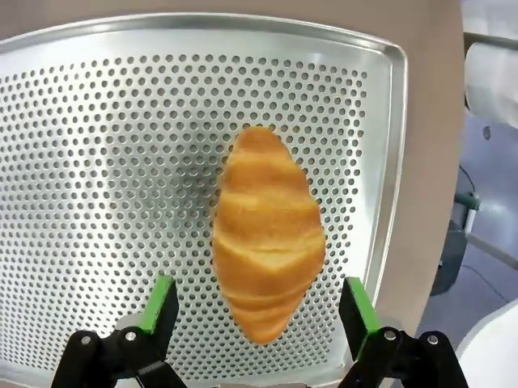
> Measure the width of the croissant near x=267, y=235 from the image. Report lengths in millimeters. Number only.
65
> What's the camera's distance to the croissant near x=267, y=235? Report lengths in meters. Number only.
0.15
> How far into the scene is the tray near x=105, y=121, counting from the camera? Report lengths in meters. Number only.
0.16
